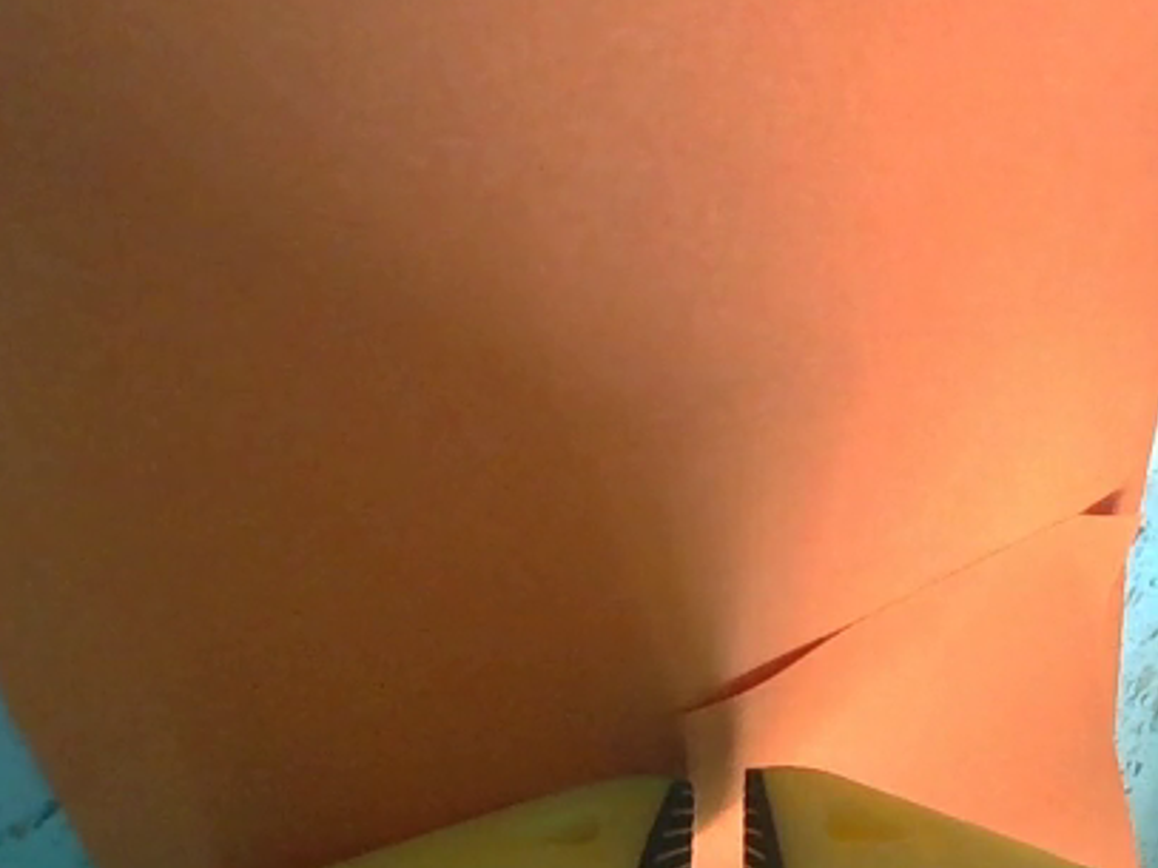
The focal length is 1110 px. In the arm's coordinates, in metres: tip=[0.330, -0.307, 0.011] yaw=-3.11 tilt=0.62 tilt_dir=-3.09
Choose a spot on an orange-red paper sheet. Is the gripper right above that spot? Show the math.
Orange-red paper sheet: at (468, 240)
Spot straight below the gripper: (693, 801)
Error right in the picture: about -0.015 m
Error up in the picture: about 0.053 m
Picture right, in the arm's axes = (cos(yaw), sin(yaw)) = (cos(-3.11), sin(-3.11)) = (-1.000, -0.032)
Picture up, in the arm's axes = (-sin(yaw), cos(yaw)) = (0.032, -1.000)
Move = error right * picture right + error up * picture up = -0.015 * (-1.000, -0.032) + 0.053 * (0.032, -1.000) = (0.017, -0.053) m
Goal = tip + move = (0.330, -0.307) + (0.017, -0.053) = (0.347, -0.360) m
Length of the move = sqrt(0.017^2 + (-0.053)^2) = 0.056 m
Lined up (within 0.02 m)? 0.056 >= 0.02, so no
